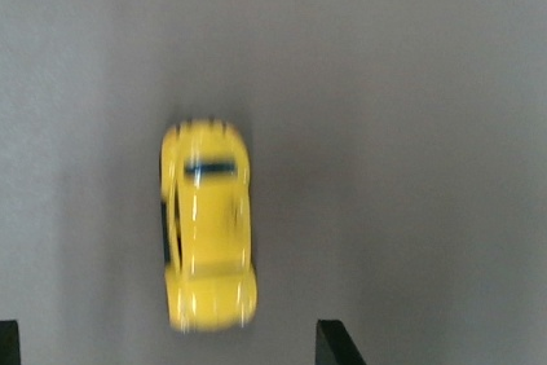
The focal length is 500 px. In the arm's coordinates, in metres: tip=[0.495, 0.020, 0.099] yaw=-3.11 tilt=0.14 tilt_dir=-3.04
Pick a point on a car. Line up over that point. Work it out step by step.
Car: pixel (207, 245)
Where the gripper would land: (153, 242)
Offset right in the image ≈ 0.022 m
Offset up in the image ≈ 0.010 m
Image right, in the arm's axes = (cos(yaw), sin(yaw)) = (cos(-3.11), sin(-3.11)) = (-1.000, -0.032)
Image up, in the arm's axes = (-sin(yaw), cos(yaw)) = (0.032, -1.000)
Move = offset right · image right + offset up · image up = 0.022 · (-1.000, -0.032) + 0.010 · (0.032, -1.000) = (-0.022, -0.011) m
Goal = tip + move = (0.495, 0.020) + (-0.022, -0.011) = (0.473, 0.009) m
Length of the move = √((-0.022)² + (-0.011)²) = 0.025 m
Lined up to begin with (within 0.02 m)? 0.025 ≥ 0.02, so no
